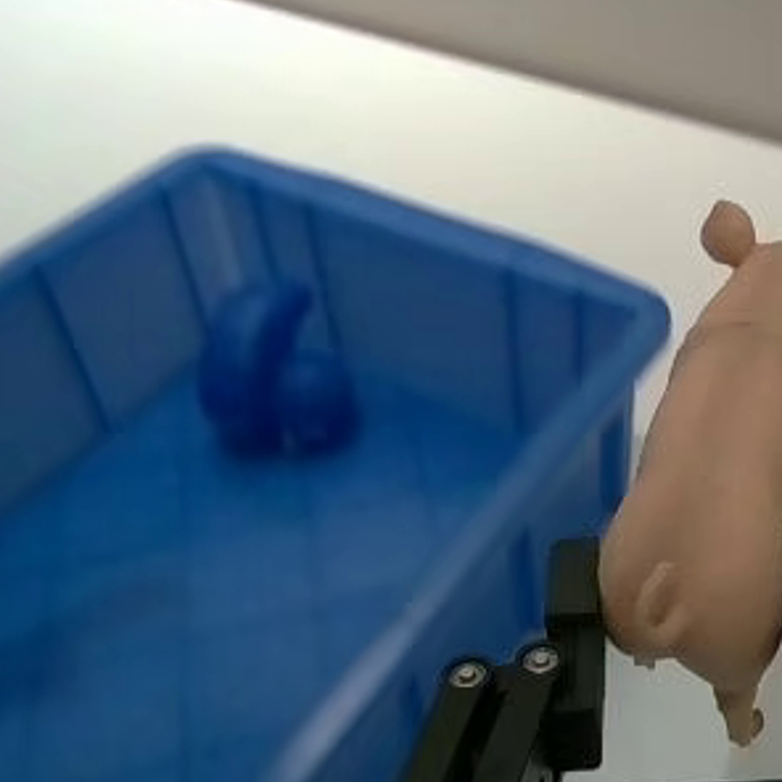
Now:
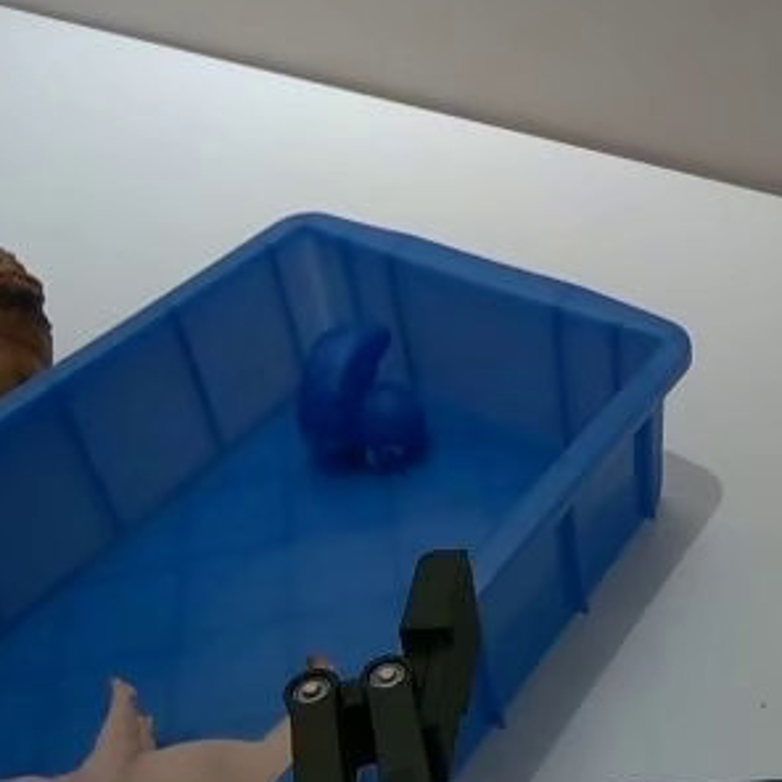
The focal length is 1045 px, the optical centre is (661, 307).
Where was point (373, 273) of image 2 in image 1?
[289, 222]
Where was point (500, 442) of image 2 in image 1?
[441, 421]
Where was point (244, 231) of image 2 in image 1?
[143, 165]
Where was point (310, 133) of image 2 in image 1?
[223, 55]
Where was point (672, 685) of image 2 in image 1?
[647, 720]
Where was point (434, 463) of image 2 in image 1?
[363, 446]
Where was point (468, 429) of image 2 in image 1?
[404, 404]
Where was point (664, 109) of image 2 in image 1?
[628, 37]
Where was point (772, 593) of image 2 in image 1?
hidden
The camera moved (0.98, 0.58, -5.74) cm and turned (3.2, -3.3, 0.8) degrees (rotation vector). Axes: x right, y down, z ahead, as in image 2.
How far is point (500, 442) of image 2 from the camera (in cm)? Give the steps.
Match in image 1: (441, 421)
Lens distortion: small
With the camera's turn undone = (441, 421) rotated by (-3.2, 3.3, -0.8) degrees = (504, 482)
Parallax in y = 482 - 442 = 40 px
Pixels from centre = 482 - 307 = 175 px
Depth = (focal length * move down - pixels from centre * move ahead) / parallax = (1045 * 0.58 - 175 * (-5.74)) / 40 = (606.1 - (-1004.5)) / 40 = 1610.6 / 40 = 40.3 cm
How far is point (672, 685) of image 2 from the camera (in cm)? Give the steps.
Match in image 1: (647, 720)
Lens distortion: small
With the camera's turn undone = (647, 720) rotated by (-3.2, 3.3, -0.8) degrees = (714, 789)
Parallax in y = 789 - 685 = 104 px
Pixels from centre = 789 - 307 = 482 px
Depth = (focal length * move down - pixels from centre * move ahead) / parallax = (1045 * 0.58 - 482 * (-5.74)) / 104 = (606.1 - (-2766.68)) / 104 = 3372.78 / 104 = 32.4 cm
